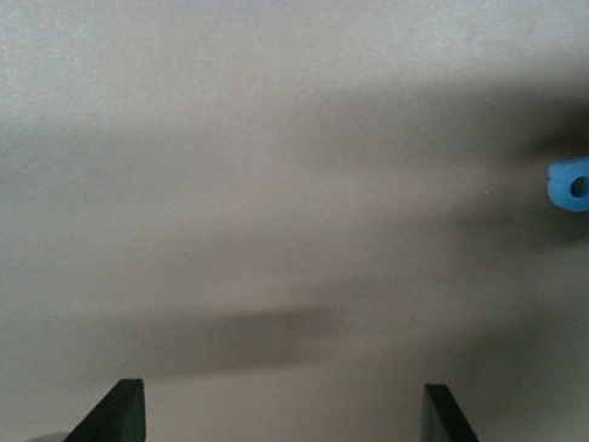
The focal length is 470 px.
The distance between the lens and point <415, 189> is 210 millimetres.
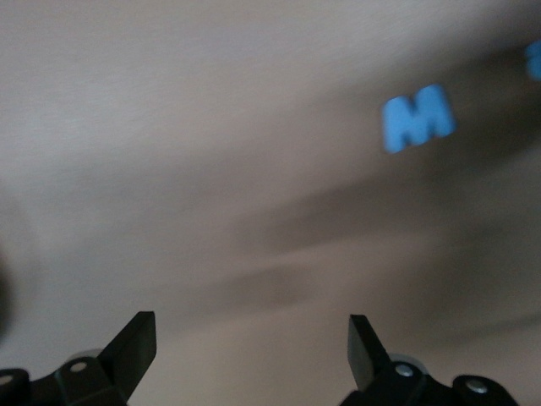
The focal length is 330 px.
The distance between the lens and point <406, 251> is 226 millimetres.
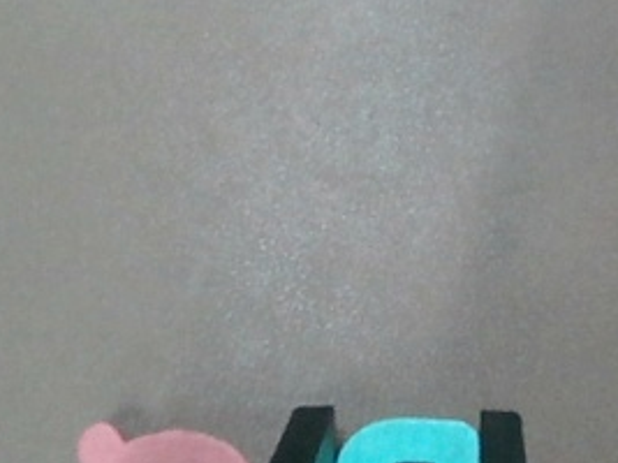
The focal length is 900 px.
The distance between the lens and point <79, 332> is 179 millimetres.
